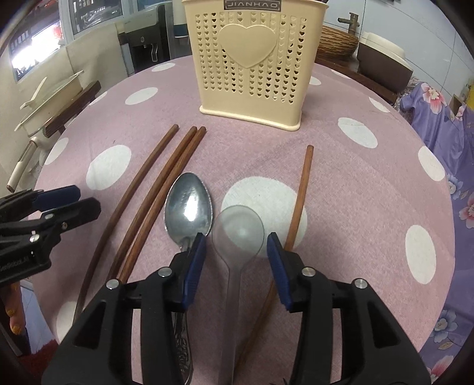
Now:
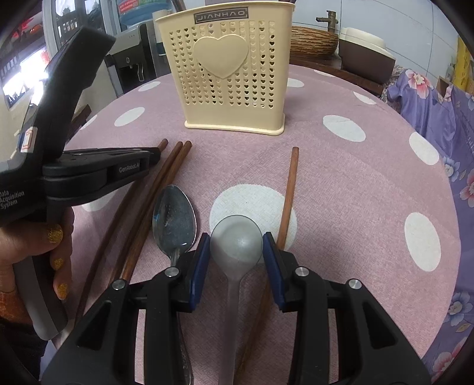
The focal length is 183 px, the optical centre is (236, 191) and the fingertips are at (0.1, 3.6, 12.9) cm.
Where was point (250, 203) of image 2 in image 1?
[263, 197]
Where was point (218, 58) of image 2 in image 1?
[243, 47]
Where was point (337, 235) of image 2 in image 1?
[344, 237]
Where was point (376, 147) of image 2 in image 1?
[386, 156]
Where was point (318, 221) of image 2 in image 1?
[327, 221]
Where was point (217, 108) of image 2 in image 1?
[235, 97]
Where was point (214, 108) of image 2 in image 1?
[233, 96]
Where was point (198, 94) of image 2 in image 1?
[218, 81]
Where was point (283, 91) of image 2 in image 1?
[305, 88]
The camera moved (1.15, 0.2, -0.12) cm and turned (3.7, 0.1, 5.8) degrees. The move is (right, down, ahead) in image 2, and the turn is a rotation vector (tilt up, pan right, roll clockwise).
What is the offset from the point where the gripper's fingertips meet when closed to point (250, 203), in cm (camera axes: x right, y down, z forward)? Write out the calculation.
In image 1: (263, 197)
Lens distortion: small
Without the rotation = (263, 197) rotated by (-3.7, -0.1, -5.8) degrees = (264, 206)
Parallax in x = 264 − 250 = 14 px
Pixels from centre = 264 − 236 = 28 px
Depth = (focal length × move right − pixels from centre × move ahead) / parallax = (183 × 1.15 − 28 × (-0.12)) / 14 = (210.45 − (-3.36)) / 14 = 213.81 / 14 = 15.3 cm
Right of the camera = (x − centre x) × depth / focal length = (250 − 236) × 15.3 / 183 = 1.2 cm
Down from the camera = (y − centre y) × depth / focal length = (203 − 191) × 15.3 / 183 = 1.0 cm
From the fingertips = (right, down, depth) − fingertips = (1.2, 1.0, 15.3) − (0.1, 3.6, 12.9) = (1.1, -2.6, 2.4) cm
If I closed now, would that point be between the fingertips? no
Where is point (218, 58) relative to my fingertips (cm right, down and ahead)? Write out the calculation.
In image 1: (243, 47)
Lens distortion: too large to triangulate
Estimated depth ≈ 14.8 cm
Right of the camera ≈ -1.8 cm
Down from the camera ≈ -13.5 cm
From the fingertips = (right, down, depth) − fingertips = (-1.8, -13.5, 14.8) − (0.1, 3.6, 12.9) = (-1.9, -17.1, 1.9) cm
If I closed now, would that point be between the fingertips? no
